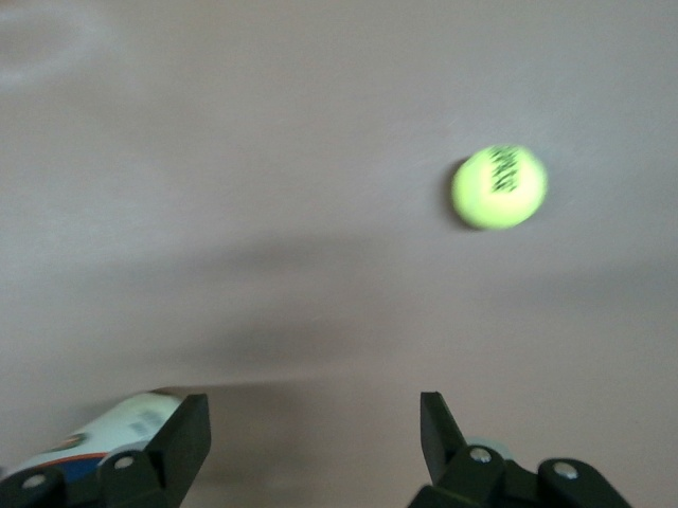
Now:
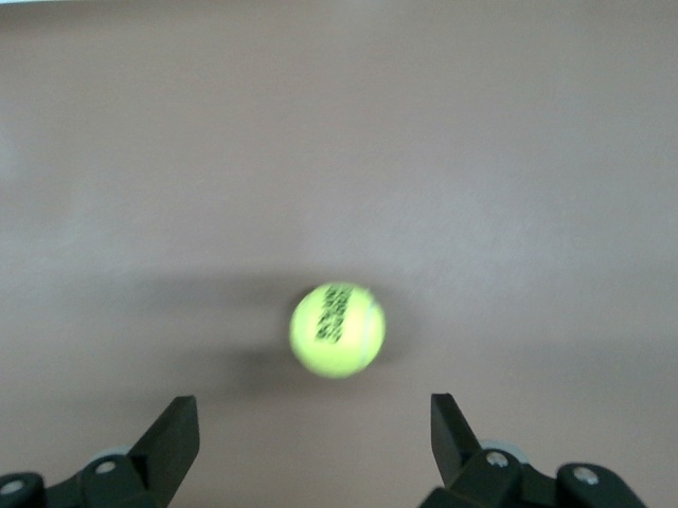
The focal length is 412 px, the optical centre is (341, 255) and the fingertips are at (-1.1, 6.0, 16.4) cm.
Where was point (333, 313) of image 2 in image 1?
[506, 167]
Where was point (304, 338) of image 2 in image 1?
[478, 193]
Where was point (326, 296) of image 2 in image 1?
[492, 155]
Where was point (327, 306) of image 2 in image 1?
[498, 161]
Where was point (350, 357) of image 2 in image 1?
[522, 204]
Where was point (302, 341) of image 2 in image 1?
[474, 197]
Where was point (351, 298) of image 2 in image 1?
[518, 153]
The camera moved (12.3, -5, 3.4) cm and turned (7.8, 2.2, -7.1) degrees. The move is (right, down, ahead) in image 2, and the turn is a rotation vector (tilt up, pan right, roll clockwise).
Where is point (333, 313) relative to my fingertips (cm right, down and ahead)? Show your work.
In image 1: (506, 167)
Lens distortion: small
With the camera's turn undone = (506, 167) rotated by (-7.8, -2.2, 7.1) degrees = (491, 244)
Disparity in x = 491 - 333 = 158 px
Pixels from centre = 491 - 341 = 150 px
Depth = (focal length * move right - pixels from centre * move ahead) / disparity = (412 * 12.3 - 150 * 3.4) / 158 = (5067.6 - 510) / 158 = 4557.6 / 158 = 28.8 cm
Right of the camera = (x - centre x) * depth / focal length = (333 - 341) * 28.8 / 412 = -0.6 cm
Down from the camera = (y - centre y) * depth / focal length = (313 - 255) * 28.8 / 412 = 4.1 cm
From the fingertips = (right, down, depth) - fingertips = (-0.6, 4.1, 28.8) - (-1.1, 6.0, 16.4) = (0.5, -1.9, 12.4) cm
If I closed now, would that point be between the fingertips? no
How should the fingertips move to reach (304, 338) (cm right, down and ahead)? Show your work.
In image 1: (478, 193)
Lens distortion: small
With the camera's turn undone = (478, 193) rotated by (-7.8, -2.2, 7.1) degrees = (463, 266)
Disparity in x = 463 - 304 = 159 px
Pixels from centre = 463 - 341 = 122 px
Depth = (focal length * move right - pixels from centre * move ahead) / disparity = (412 * 12.3 - 122 * 3.4) / 159 = (5067.6 - 414.8) / 159 = 4652.8 / 159 = 29.3 cm
Right of the camera = (x - centre x) * depth / focal length = (304 - 341) * 29.3 / 412 = -2.6 cm
Down from the camera = (y - centre y) * depth / focal length = (338 - 255) * 29.3 / 412 = 5.9 cm
From the fingertips = (right, down, depth) - fingertips = (-2.6, 5.9, 29.3) - (-1.1, 6.0, 16.4) = (-1.5, -0.1, 12.9) cm
If I closed now, would that point be between the fingertips? no
